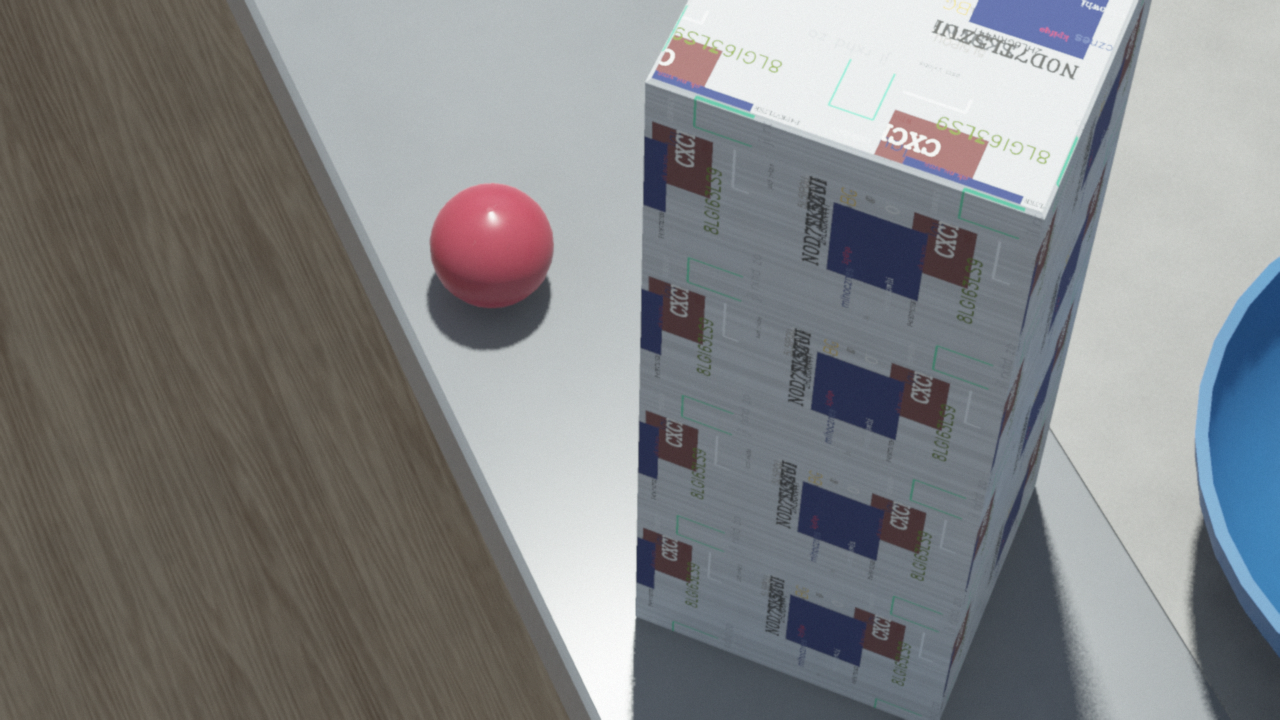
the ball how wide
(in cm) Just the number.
3.0
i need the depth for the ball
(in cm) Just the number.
75.2
